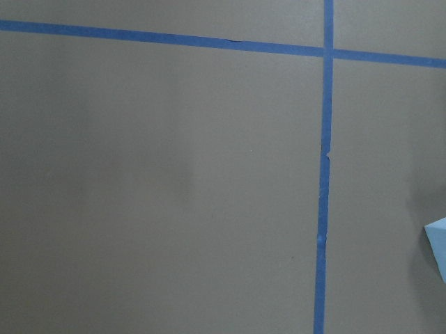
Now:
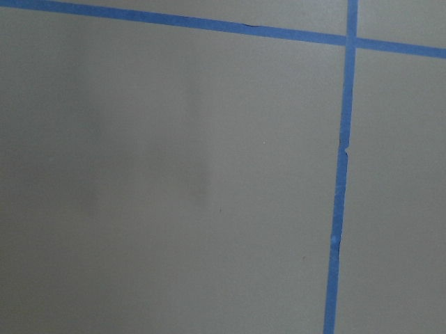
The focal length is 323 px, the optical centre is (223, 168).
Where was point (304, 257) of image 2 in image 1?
[292, 257]
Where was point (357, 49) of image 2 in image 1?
[334, 59]
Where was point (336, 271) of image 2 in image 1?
[323, 269]
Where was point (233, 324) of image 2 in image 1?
[227, 324]
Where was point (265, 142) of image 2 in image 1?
[251, 149]
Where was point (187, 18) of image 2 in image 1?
[173, 35]
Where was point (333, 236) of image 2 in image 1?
[319, 236]
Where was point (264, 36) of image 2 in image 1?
[247, 50]
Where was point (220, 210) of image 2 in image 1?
[211, 216]
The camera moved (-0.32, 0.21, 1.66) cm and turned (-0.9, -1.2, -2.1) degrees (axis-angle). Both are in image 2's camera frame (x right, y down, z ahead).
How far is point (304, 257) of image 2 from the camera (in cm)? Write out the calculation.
Same point in image 1: (292, 257)
Lens distortion: small
With the camera's turn undone = (292, 257) rotated by (0.9, 1.2, 2.1) degrees = (296, 255)
Disparity in x = 296 − 304 = -8 px, too small to triangulate
Estimated depth ≈ 29.3 cm
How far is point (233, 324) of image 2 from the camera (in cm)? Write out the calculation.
Same point in image 1: (227, 324)
Lens distortion: small
With the camera's turn undone = (227, 324) rotated by (0.9, 1.2, 2.1) degrees = (228, 318)
Disparity in y = 318 − 324 = -6 px, too small to triangulate
Estimated depth ≈ 28.5 cm
